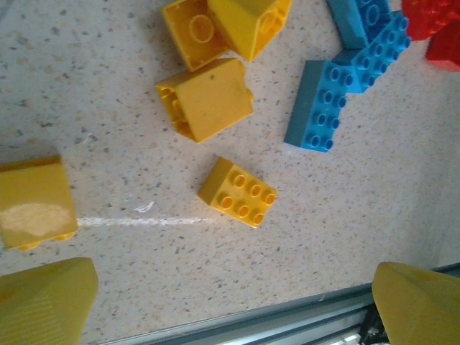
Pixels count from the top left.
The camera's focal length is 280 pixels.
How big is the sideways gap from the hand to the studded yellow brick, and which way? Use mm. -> 2 millimeters to the right.
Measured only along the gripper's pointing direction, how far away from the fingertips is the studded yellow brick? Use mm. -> Approx. 93 millimeters.
